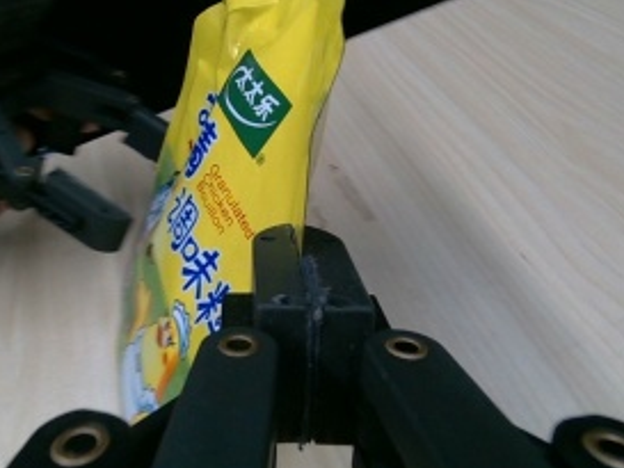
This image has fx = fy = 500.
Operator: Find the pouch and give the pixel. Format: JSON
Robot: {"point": [241, 147]}
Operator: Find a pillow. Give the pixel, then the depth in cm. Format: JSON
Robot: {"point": null, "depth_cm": null}
